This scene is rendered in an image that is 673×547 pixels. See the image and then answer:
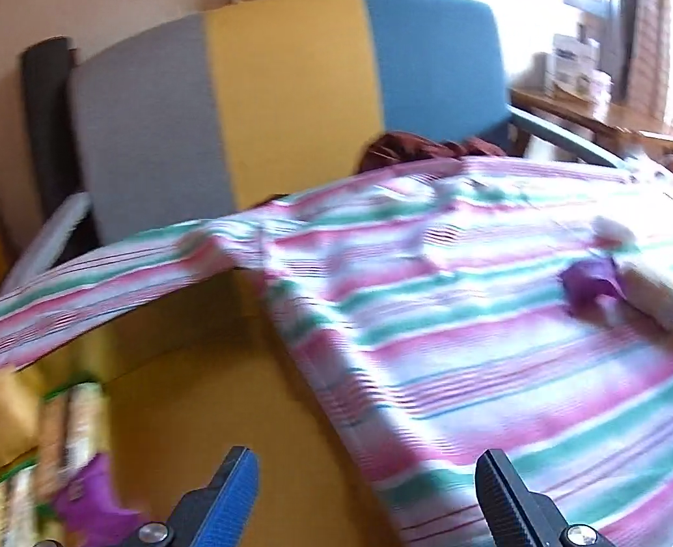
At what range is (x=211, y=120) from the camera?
859 mm

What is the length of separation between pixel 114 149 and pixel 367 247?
2.549 ft

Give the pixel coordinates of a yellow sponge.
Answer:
[4, 412]

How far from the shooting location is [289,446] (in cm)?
22.4

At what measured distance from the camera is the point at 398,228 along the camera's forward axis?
421 millimetres

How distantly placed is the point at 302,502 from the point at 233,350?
13.8cm

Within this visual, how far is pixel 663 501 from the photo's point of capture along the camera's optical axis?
0.477ft

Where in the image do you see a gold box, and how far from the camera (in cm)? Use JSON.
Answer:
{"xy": [304, 510], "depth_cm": 18.8}

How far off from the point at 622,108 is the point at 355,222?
4.573 ft

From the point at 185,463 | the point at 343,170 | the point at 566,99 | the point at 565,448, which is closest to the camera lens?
the point at 565,448

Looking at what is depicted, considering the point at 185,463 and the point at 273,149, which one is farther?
the point at 273,149

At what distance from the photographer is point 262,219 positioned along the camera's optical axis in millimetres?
522

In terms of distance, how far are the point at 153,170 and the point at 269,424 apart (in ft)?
2.720

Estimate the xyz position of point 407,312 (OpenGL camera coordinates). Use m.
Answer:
(0.055, -0.030, -0.307)

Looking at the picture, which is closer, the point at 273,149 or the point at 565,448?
the point at 565,448

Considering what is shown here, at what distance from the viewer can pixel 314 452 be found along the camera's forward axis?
0.218 m

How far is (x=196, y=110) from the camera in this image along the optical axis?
84.5 cm

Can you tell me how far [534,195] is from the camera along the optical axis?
0.479 meters

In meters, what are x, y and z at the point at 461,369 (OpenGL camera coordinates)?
(0.085, -0.064, -0.255)
